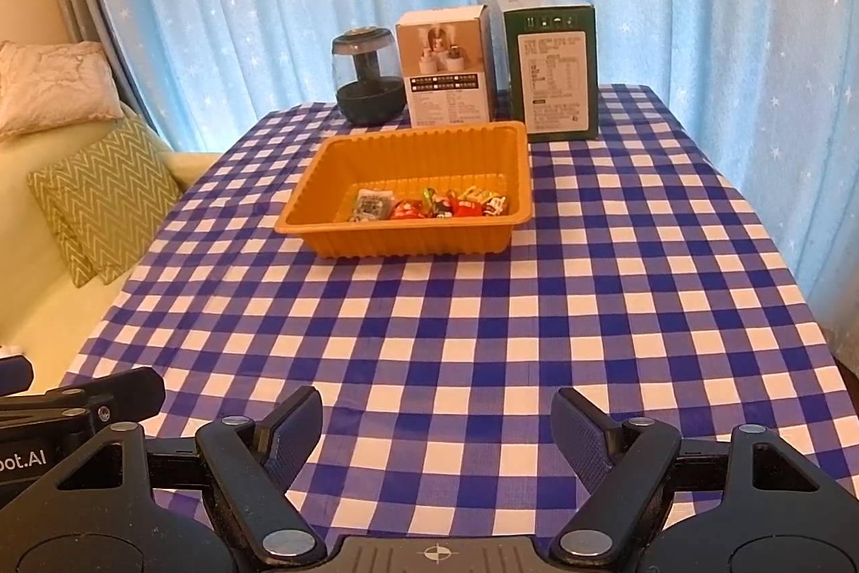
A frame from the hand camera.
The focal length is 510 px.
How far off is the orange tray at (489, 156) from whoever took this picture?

approx. 65.1 centimeters

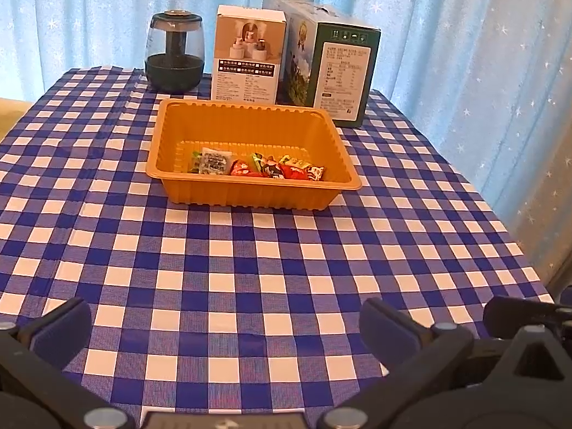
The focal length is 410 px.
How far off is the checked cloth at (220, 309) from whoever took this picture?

approx. 41.2 centimeters

